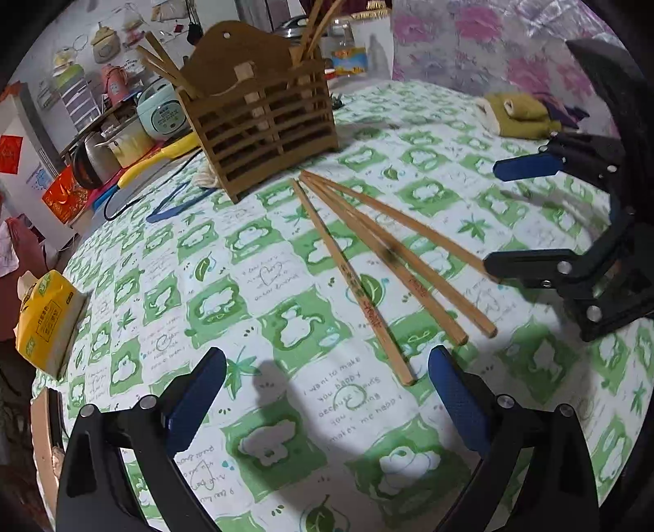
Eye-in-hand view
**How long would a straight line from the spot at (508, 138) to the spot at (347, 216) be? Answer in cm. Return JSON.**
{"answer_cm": 28.9}

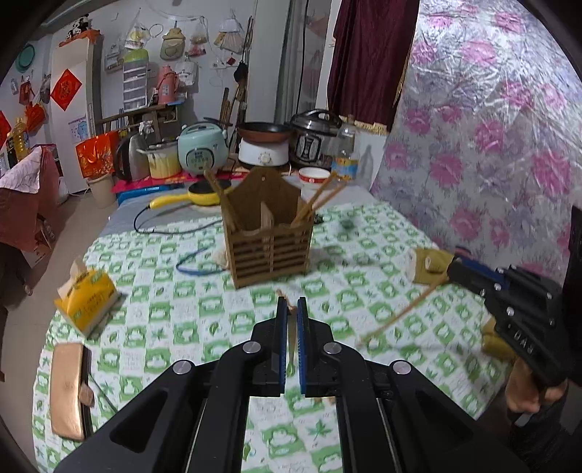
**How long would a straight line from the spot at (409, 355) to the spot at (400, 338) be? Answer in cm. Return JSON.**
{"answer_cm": 3.5}

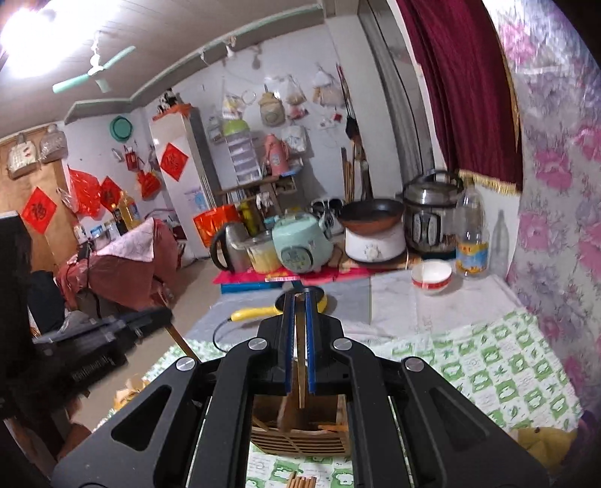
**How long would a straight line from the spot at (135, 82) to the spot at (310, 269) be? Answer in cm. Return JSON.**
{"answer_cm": 259.7}

